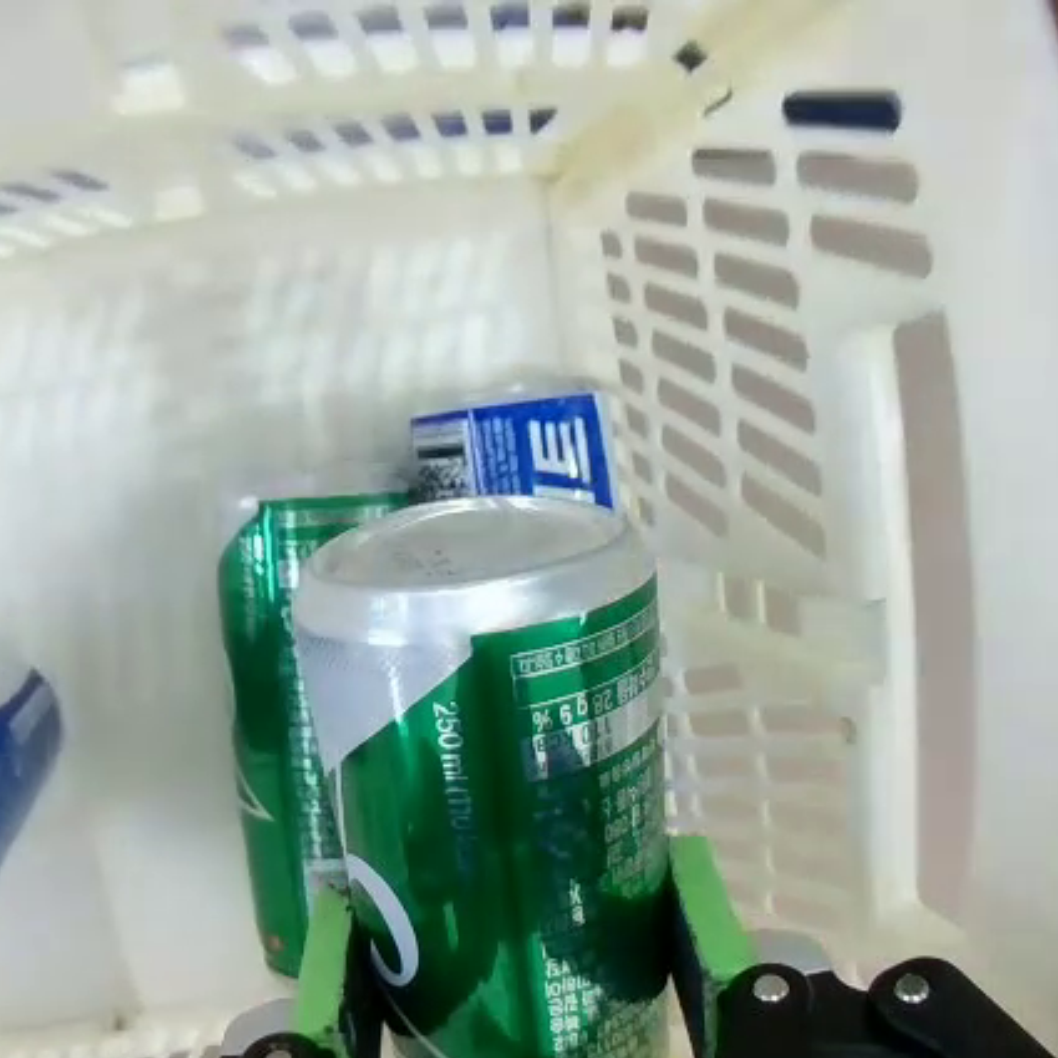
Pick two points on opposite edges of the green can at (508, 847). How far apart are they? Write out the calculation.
Physical span ~ 4.4 cm
Edges: (347, 853), (666, 842)
Span in the image = sqrt((666 - 347)**2 + (853 - 842)**2) = 319 px
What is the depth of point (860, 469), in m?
0.145
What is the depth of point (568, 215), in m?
0.236
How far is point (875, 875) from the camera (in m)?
0.160
